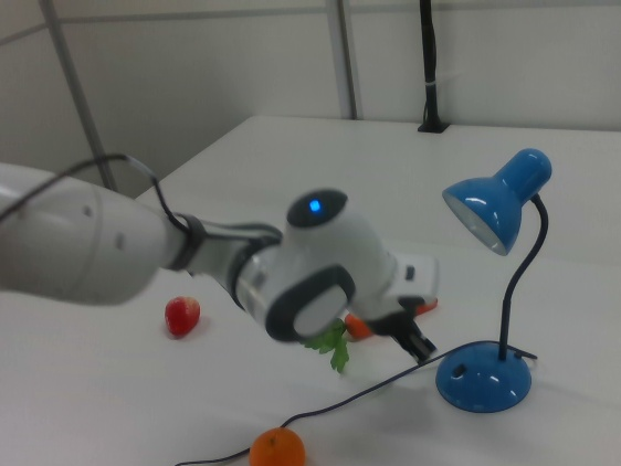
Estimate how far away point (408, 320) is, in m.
0.87
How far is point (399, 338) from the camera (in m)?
0.90
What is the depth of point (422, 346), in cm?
88.7
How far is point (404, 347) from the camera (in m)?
0.92
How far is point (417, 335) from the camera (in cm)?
88.6
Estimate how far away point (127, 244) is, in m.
0.58
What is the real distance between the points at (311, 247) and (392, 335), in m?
0.21
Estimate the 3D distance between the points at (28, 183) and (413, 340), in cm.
51.7
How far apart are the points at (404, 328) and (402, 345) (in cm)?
5.4
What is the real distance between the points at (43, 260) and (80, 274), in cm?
3.2
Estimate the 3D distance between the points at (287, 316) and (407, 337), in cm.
21.3
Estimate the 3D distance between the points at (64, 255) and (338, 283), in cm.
29.4
